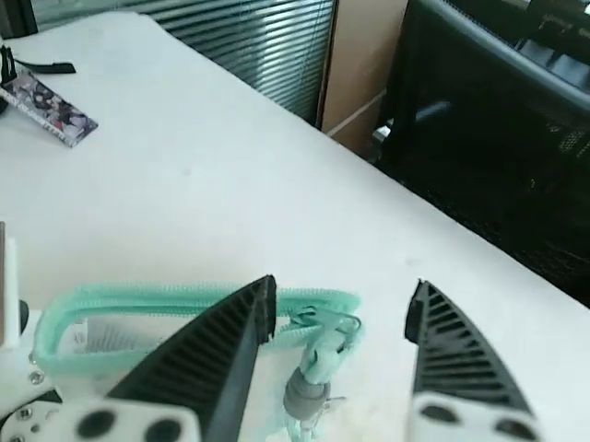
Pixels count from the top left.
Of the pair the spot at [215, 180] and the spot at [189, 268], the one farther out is the spot at [215, 180].
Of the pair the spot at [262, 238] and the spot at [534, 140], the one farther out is the spot at [534, 140].
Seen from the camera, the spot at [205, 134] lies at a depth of 52 centimeters.
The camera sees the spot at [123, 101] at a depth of 53 centimeters.
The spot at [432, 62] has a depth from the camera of 54 centimeters.
